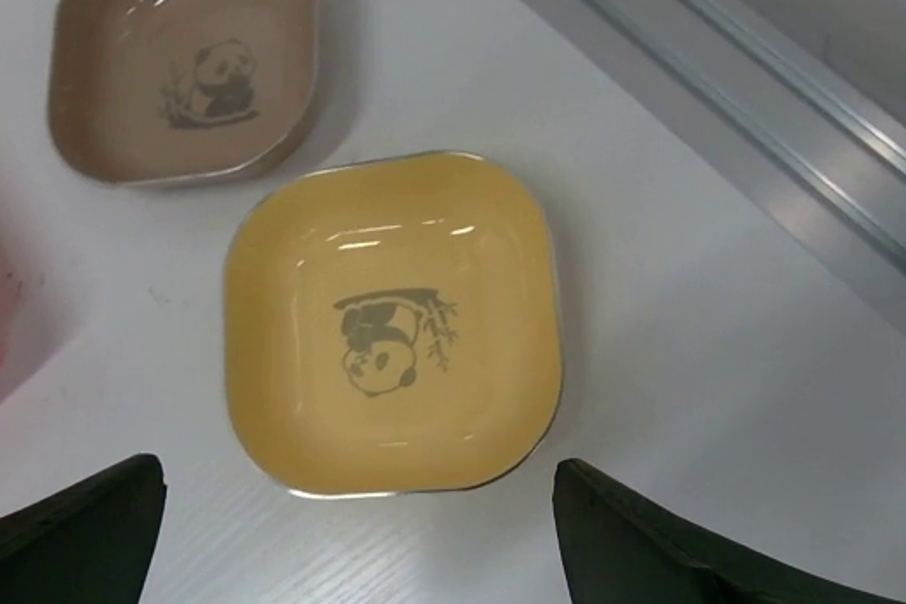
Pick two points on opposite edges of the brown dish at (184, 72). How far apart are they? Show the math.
Physical span ≈ 13.9 cm
Opposite edges: (49, 80), (315, 80)
Span in pixels = 315 - 49 = 266 px
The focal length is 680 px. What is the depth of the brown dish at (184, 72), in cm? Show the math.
Distance = focal length × physical span / span in pixels = 680 × 13.9 / 266 = 35.5 cm
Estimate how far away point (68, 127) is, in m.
0.350
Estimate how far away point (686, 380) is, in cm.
28.7
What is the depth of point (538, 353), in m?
0.288
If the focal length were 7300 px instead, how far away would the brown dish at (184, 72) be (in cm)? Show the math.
Distance = focal length × physical span / span in pixels = 7300 × 13.9 / 266 = 381.5 cm
